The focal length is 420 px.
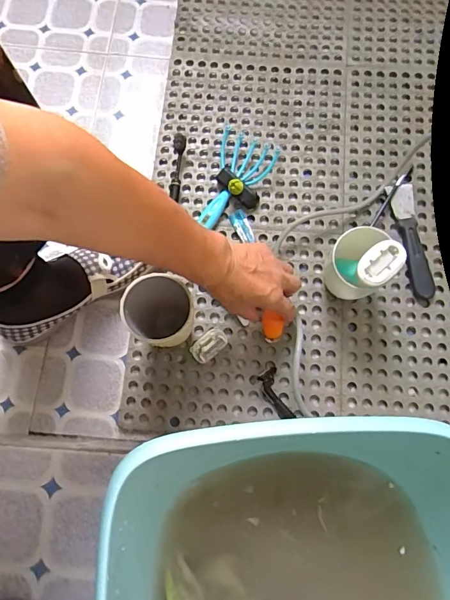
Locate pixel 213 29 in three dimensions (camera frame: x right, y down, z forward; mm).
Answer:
(-20, -450, 701)

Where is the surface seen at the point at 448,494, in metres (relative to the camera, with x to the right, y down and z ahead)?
(0.194, 0.169, 0.366)

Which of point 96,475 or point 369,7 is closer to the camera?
point 96,475

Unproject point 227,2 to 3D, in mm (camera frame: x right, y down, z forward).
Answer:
(5, -509, 722)

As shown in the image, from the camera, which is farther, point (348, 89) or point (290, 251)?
point (348, 89)

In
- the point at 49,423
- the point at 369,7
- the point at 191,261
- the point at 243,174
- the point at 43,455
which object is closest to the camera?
the point at 191,261

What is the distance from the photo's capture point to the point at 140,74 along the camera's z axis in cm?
68.8

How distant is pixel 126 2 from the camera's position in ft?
2.39

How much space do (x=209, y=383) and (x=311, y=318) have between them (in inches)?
6.53

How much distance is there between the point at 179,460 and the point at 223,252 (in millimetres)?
206

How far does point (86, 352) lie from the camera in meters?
0.58

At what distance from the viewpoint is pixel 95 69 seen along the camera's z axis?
691mm

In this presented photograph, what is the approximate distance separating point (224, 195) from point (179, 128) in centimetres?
14.3

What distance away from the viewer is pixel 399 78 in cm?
67.2

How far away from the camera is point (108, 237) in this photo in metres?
0.31

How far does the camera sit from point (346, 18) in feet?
2.34

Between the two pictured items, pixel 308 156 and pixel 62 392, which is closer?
pixel 62 392

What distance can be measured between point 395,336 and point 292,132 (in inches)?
13.57

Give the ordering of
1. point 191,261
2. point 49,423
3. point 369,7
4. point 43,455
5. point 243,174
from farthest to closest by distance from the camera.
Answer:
point 369,7 → point 243,174 → point 49,423 → point 43,455 → point 191,261

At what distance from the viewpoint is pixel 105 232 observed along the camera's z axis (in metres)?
0.30

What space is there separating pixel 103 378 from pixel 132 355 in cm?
5.0

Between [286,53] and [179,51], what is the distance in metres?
0.17

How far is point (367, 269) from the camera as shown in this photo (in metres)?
0.47
